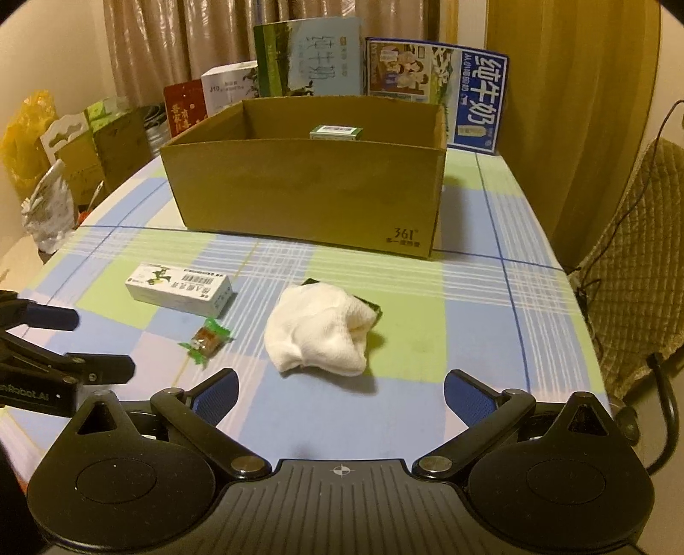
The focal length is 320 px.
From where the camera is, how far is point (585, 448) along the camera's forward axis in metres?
0.051

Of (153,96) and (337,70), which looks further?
(153,96)

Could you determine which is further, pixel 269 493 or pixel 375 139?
pixel 375 139

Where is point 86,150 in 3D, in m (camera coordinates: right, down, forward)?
(-0.986, -0.558, 0.838)

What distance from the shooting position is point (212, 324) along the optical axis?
268 mm

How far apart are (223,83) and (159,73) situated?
134.2cm

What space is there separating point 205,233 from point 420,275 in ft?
0.937

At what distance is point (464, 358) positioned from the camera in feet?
0.836

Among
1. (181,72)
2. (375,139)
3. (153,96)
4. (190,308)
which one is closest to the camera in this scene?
(190,308)

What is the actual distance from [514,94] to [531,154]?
0.533 feet

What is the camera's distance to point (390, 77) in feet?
1.684

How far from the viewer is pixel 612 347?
568 mm

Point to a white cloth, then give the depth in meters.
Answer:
[318,333], 0.218 meters

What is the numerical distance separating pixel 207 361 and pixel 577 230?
983 millimetres

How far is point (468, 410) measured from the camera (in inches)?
4.17

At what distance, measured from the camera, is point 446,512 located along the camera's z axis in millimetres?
43

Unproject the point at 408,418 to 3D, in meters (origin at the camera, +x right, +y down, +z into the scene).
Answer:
(0.048, 0.091, 0.220)

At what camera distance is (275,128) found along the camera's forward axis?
47.6cm
